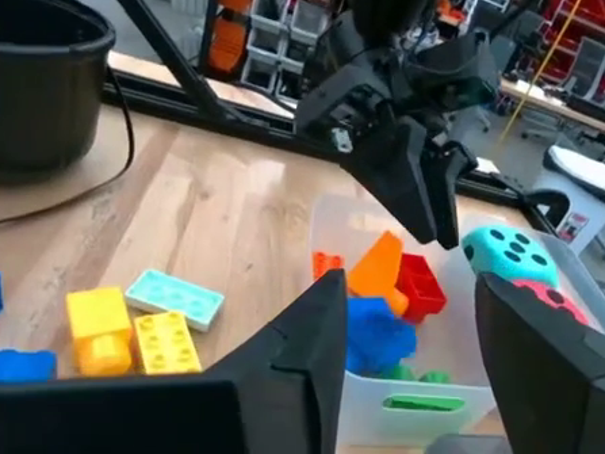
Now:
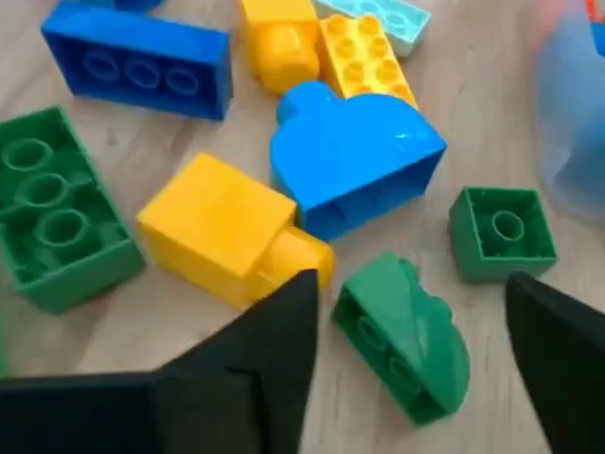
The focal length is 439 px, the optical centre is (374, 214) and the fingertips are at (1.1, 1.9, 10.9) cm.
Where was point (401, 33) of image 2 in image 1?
[198, 316]
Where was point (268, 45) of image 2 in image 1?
[90, 352]
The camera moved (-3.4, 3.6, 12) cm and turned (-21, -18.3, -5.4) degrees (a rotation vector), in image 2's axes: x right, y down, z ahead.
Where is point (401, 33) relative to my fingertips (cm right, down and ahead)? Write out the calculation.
Match in image 1: (198, 316)
Lens distortion: small
With the camera's turn undone = (198, 316) rotated by (21, 18.3, 5.4) degrees = (348, 141)
Shift in y = 141 - 33 = 108 px
Pixels from centre = 141 - 214 = -73 px
Depth = (focal length * move down - pixels from centre * move ahead) / shift = (439 * 3.6 - (-73) * 12) / 108 = (1580.4 - (-876)) / 108 = 2456.4 / 108 = 22.7 cm
Right of the camera = (x - centre x) * depth / focal length = (401 - 374) * 22.7 / 439 = 1.4 cm
Down from the camera = (y - centre y) * depth / focal length = (33 - 214) * 22.7 / 439 = -9.4 cm
From the fingertips = (right, down, depth) - fingertips = (1.4, -9.4, 22.7) - (1.1, 1.9, 10.9) = (0.3, -11.3, 11.8) cm
Would the fingertips close on that exact spot? no
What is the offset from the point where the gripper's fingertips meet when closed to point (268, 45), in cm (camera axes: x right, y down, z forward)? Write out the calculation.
Match in image 1: (90, 352)
Lens distortion: small
With the camera's turn undone = (90, 352) rotated by (21, 18.3, 5.4) degrees = (263, 162)
Shift in y = 162 - 45 = 117 px
Pixels from centre = 162 - 214 = -52 px
Depth = (focal length * move down - pixels from centre * move ahead) / shift = (439 * 3.6 - (-52) * 12) / 117 = (1580.4 - (-624)) / 117 = 2204.4 / 117 = 18.8 cm
Right of the camera = (x - centre x) * depth / focal length = (268 - 374) * 18.8 / 439 = -4.5 cm
Down from the camera = (y - centre y) * depth / focal length = (45 - 214) * 18.8 / 439 = -7.2 cm
From the fingertips = (right, down, depth) - fingertips = (-4.5, -7.2, 18.8) - (1.1, 1.9, 10.9) = (-5.6, -9.1, 7.9) cm
Would the fingertips close on that exact spot? no
